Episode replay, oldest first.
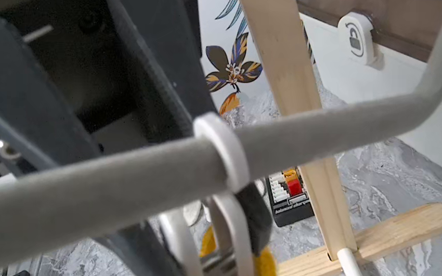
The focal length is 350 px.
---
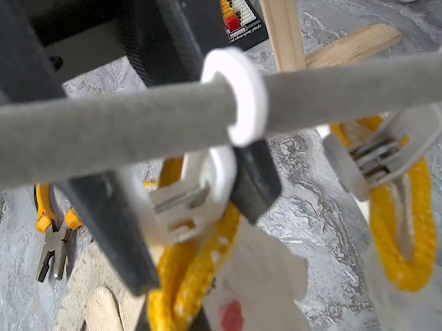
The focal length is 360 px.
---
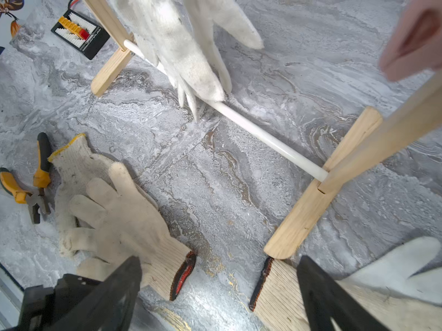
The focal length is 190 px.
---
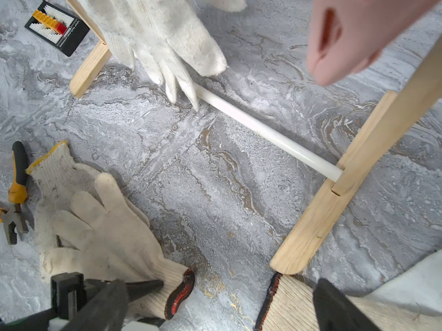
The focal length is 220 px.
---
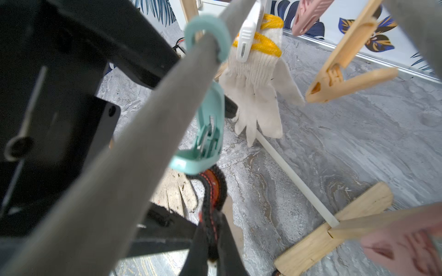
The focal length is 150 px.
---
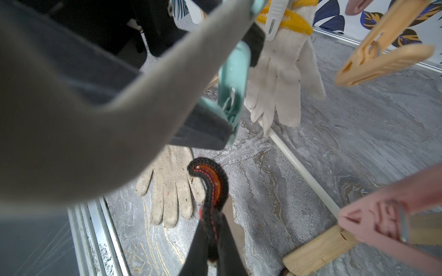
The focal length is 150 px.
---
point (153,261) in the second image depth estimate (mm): 80
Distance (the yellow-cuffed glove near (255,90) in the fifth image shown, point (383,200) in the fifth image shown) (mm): 278
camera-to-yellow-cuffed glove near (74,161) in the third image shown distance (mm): 330
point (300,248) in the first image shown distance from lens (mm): 383
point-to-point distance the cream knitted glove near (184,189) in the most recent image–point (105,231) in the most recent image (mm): 202
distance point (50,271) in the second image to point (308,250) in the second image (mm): 272
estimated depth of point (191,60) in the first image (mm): 107
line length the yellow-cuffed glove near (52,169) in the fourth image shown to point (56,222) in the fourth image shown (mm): 82
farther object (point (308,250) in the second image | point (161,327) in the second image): point (308,250) in the second image
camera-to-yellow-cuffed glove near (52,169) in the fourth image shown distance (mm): 347
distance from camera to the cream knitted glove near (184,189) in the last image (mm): 329
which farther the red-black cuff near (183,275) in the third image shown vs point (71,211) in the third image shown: point (71,211) in the third image shown
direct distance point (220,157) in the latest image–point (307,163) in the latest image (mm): 178
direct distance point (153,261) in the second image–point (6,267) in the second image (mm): 431
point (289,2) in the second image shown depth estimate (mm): 310
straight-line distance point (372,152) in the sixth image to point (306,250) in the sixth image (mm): 212
